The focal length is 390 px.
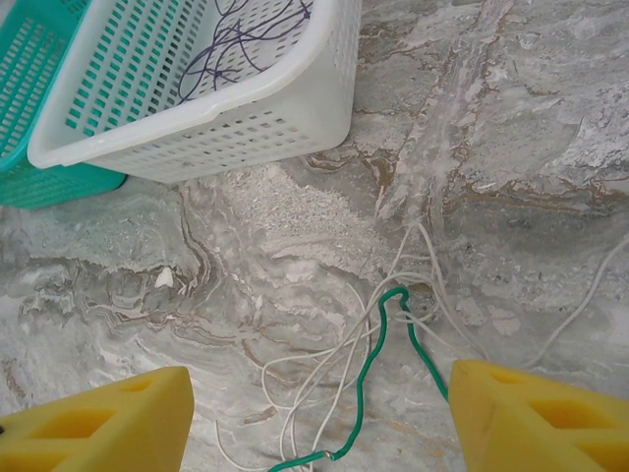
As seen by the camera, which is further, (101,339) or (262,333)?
(101,339)

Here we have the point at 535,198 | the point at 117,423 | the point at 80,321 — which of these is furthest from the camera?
the point at 80,321

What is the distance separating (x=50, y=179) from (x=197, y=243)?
17.3 centimetres

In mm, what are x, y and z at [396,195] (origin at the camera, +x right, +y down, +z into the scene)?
(51, -26, 243)

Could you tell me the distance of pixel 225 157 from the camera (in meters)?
0.285

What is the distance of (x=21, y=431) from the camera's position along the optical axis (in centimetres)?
6.4

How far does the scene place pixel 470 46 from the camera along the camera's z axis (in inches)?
10.21

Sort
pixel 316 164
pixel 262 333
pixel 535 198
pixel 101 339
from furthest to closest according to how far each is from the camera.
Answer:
pixel 101 339, pixel 316 164, pixel 262 333, pixel 535 198

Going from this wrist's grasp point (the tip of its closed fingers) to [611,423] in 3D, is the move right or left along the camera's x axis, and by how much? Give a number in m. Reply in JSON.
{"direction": "right", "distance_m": 0.048}

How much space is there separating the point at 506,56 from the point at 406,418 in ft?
0.739

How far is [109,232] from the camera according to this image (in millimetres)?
387

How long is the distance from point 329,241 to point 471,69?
14.7 centimetres

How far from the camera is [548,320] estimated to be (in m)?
0.177

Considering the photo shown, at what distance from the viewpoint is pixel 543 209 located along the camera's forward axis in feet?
0.646

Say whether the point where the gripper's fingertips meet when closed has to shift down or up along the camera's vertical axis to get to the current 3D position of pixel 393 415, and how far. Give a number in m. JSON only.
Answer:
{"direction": "down", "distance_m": 0.056}

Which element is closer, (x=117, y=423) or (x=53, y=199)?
(x=117, y=423)

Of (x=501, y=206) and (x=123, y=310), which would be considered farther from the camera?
(x=123, y=310)

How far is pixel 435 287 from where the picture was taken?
20.8 cm

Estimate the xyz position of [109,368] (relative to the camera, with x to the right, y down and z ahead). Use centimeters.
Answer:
(-16.8, 10.7, 31.0)

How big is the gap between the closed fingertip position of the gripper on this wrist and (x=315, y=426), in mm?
137

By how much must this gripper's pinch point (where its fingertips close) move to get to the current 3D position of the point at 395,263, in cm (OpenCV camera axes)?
(4.2, -2.1, 11.3)

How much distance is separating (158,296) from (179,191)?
101 millimetres

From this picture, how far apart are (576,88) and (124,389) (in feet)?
0.838

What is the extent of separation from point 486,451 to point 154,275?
30.3 cm

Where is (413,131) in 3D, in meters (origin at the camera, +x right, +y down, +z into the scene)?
(0.065, -0.070, 0.255)

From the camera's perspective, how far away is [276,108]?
8.29 inches

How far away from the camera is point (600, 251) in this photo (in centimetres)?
17.8
